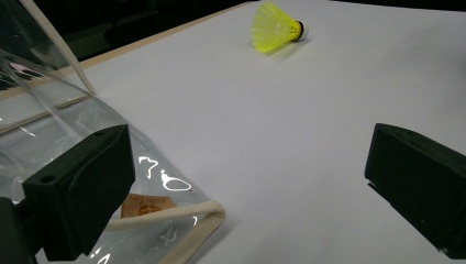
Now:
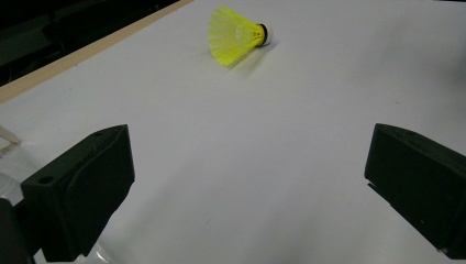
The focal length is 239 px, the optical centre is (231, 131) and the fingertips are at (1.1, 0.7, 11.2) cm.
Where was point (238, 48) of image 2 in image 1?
[276, 40]
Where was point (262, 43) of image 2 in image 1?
[297, 38]
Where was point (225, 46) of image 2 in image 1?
[265, 38]
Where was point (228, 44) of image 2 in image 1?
[267, 36]
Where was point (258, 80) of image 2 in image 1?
[292, 65]
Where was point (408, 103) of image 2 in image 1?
[428, 91]
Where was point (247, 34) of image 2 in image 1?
[286, 28]
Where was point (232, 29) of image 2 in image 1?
[273, 24]
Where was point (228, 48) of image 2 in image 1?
[267, 40]
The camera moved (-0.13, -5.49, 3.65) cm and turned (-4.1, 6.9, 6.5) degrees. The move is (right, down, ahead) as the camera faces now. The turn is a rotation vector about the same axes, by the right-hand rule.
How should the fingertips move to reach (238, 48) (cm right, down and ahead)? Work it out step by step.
Same point in image 1: (276, 40)
Lens distortion: small
Corrected for the turn = (276, 40) rotated by (4.1, -6.9, -6.5) degrees = (236, 18)
Disparity in y = 18 − 48 = -30 px
Pixels from centre = 18 − 131 = -113 px
Depth = (focal length × move down − pixels from centre × move ahead) ÷ disparity = (239 × (-5.49) − (-113) × 3.65) ÷ (-30) = (-1312.11 − (-412.45)) ÷ (-30) = -899.66 ÷ (-30) = 30.0 cm
Right of the camera = (x − centre x) × depth ÷ focal length = (238 − 231) × 30.0 ÷ 239 = 0.9 cm
Down from the camera = (y − centre y) × depth ÷ focal length = (48 − 131) × 30.0 ÷ 239 = -10.4 cm
Offset = (right, down, depth) − fingertips = (0.9, -10.4, 30.0) − (1.1, 0.7, 11.2) = (-0.2, -11.1, 18.8) cm
Between the fingers? no
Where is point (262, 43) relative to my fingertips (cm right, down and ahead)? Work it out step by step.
Same point in image 1: (297, 38)
Lens distortion: small
Corrected for the turn = (297, 38) rotated by (4.1, -6.9, -6.5) degrees = (257, 15)
Disparity in y = 15 − 43 = -28 px
Pixels from centre = 15 − 131 = -116 px
Depth = (focal length × move down − pixels from centre × move ahead) ÷ disparity = (239 × (-5.49) − (-116) × 3.65) ÷ (-28) = (-1312.11 − (-423.4)) ÷ (-28) = -888.71 ÷ (-28) = 31.7 cm
Right of the camera = (x − centre x) × depth ÷ focal length = (262 − 231) × 31.7 ÷ 239 = 4.1 cm
Down from the camera = (y − centre y) × depth ÷ focal length = (43 − 131) × 31.7 ÷ 239 = -11.7 cm
Offset = (right, down, depth) − fingertips = (4.1, -11.7, 31.7) − (1.1, 0.7, 11.2) = (3.0, -12.4, 20.5) cm
Between the fingers? no
